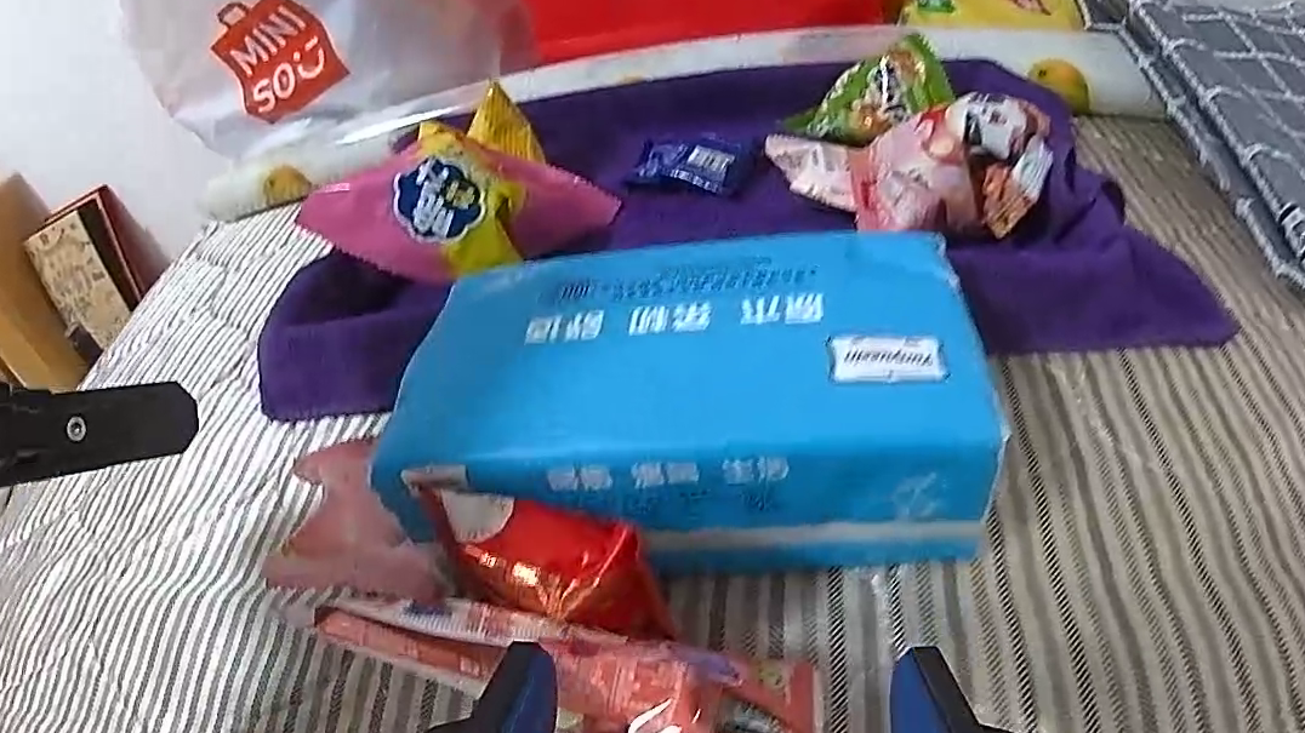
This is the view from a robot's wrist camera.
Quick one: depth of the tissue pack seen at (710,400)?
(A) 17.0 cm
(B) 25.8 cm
(A)
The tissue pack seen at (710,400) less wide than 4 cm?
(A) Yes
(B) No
(B)
